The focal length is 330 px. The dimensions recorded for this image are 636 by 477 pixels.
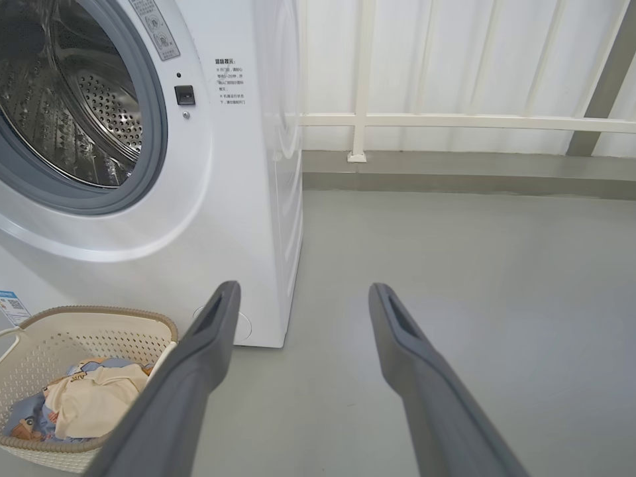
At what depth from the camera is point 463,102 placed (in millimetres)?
1144

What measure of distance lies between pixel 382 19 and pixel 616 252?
3.021 feet

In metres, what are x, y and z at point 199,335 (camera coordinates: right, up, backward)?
(-0.028, -0.023, -0.075)

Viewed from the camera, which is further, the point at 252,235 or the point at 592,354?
the point at 592,354

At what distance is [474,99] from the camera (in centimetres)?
109.2

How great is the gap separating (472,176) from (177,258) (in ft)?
3.47

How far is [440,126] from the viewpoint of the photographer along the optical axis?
1144mm

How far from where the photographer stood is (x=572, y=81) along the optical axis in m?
1.09

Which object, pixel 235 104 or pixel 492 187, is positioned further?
pixel 492 187

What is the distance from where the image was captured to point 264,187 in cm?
40.3

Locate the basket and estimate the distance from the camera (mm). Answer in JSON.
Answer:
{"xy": [36, 344], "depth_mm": 493}

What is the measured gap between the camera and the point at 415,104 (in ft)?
3.70

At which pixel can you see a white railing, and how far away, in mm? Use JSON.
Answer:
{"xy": [499, 122], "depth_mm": 1115}

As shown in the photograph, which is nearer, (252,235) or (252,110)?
(252,110)

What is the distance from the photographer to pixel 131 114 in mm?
593

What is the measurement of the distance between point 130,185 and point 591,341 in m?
0.83

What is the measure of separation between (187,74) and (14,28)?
30.3cm

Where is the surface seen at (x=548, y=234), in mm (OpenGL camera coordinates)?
(637, 12, -946)

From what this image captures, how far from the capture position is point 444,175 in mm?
1187
